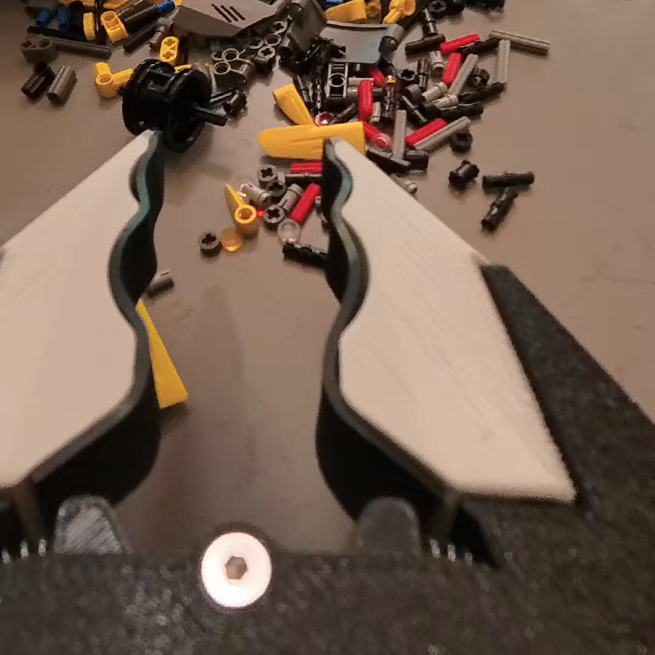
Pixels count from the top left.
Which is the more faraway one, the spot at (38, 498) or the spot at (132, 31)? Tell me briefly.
The spot at (132, 31), by depth.
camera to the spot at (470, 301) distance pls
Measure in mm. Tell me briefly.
91 mm from the camera.
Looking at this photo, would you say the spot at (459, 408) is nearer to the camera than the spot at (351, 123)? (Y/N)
Y
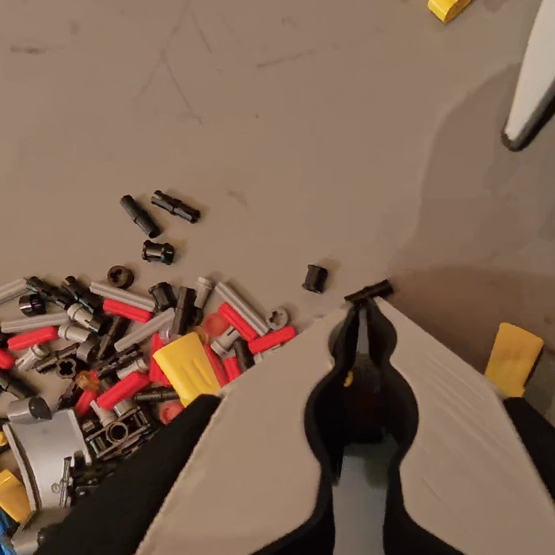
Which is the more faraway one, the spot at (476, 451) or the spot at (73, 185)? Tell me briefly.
The spot at (73, 185), by depth.
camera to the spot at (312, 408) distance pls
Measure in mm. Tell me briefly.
90 mm from the camera.
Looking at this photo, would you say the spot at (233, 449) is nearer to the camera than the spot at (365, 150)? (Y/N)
Y
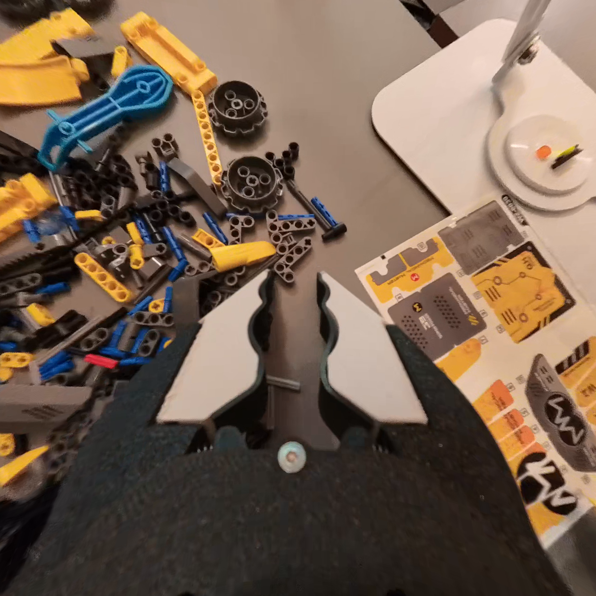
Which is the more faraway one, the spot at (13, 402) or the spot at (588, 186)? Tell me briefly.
The spot at (588, 186), by depth.
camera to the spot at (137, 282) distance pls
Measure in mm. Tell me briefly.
148 mm from the camera.
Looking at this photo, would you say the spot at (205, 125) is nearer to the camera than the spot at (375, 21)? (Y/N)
Y
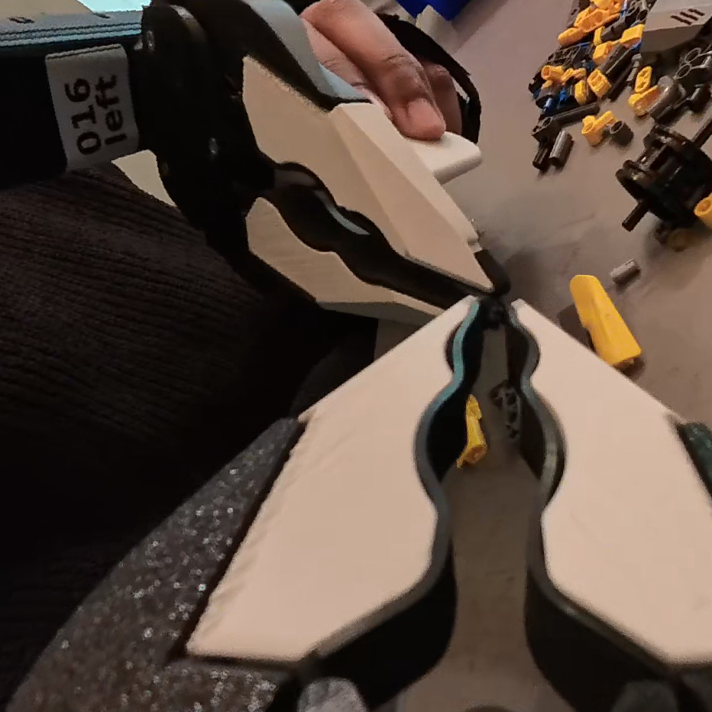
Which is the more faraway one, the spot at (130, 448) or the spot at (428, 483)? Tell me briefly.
The spot at (130, 448), by depth.
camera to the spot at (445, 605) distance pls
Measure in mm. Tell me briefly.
72 mm from the camera.
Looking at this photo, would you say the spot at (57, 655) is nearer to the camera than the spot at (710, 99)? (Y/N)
Y
